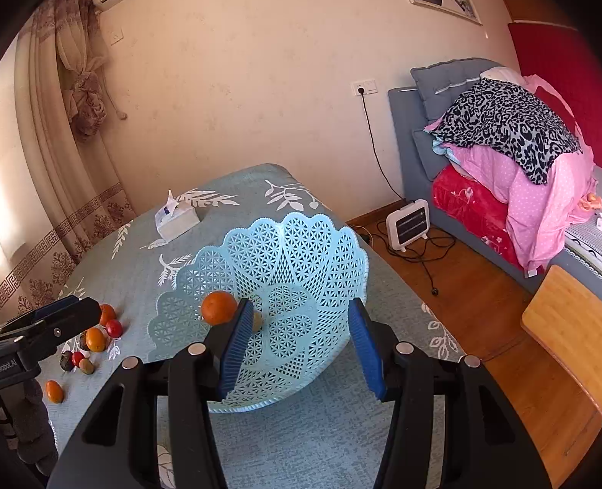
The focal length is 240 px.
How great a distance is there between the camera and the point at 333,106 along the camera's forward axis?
119.8 cm

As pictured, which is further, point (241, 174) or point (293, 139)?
point (293, 139)

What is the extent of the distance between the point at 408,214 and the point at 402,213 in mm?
49

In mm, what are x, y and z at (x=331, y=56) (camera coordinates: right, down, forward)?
(179, -1092, 1035)

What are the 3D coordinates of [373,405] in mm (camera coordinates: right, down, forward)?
(48, 105, 123)

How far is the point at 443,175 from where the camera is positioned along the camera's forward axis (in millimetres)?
1147

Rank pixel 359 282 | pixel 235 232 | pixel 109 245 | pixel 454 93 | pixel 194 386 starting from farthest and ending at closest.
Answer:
pixel 454 93
pixel 109 245
pixel 235 232
pixel 359 282
pixel 194 386

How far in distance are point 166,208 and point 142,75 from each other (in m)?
1.029

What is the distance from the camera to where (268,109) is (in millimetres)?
1119

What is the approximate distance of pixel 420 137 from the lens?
3.848ft

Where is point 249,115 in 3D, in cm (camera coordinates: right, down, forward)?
(-27.5, -69.0, 110.7)

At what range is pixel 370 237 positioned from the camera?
1.495m

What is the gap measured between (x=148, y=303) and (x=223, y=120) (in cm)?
109.3

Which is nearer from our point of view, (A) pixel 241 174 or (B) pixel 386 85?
(A) pixel 241 174

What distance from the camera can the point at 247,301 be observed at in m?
0.113

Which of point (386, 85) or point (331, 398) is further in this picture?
point (386, 85)

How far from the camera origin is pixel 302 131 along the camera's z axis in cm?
122.6

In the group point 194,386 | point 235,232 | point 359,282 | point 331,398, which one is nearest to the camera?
point 194,386

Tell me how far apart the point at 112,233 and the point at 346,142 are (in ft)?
4.253

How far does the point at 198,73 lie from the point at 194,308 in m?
1.254

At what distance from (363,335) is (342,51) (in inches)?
60.13

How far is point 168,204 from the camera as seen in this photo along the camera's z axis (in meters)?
0.505

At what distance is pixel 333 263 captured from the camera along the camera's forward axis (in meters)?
0.224
